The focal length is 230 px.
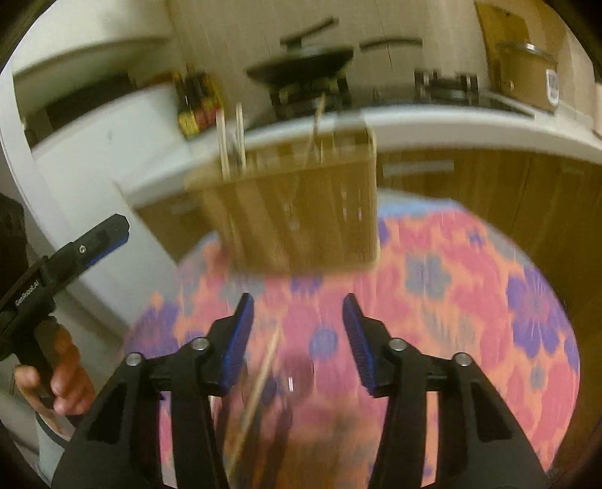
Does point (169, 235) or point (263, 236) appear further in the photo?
point (169, 235)

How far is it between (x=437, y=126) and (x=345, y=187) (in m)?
0.27

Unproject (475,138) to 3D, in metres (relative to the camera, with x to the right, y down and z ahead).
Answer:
(0.310, -0.189, 0.289)

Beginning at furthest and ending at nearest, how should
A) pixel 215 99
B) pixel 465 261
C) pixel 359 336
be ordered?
pixel 215 99 > pixel 465 261 > pixel 359 336

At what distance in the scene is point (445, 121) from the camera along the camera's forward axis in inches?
11.28

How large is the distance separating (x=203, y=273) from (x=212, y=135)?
495 mm

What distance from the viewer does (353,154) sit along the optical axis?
163 millimetres

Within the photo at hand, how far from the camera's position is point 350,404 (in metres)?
0.16

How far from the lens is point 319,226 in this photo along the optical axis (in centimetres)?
21.9

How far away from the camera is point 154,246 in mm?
594

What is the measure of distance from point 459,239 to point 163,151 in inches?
32.81

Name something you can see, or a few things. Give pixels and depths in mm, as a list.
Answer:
- flowered cloth (470, 308): 187 mm
- wooden utensil holder (297, 210): 208 mm
- stove (446, 88): 433 mm

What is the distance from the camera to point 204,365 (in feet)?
0.22

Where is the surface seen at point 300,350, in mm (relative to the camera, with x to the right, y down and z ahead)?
(1, 104, 213)

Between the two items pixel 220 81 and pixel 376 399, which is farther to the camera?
pixel 220 81

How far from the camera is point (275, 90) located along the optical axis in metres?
0.57

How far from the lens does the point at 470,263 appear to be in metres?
0.22

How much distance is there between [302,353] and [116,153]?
671 mm
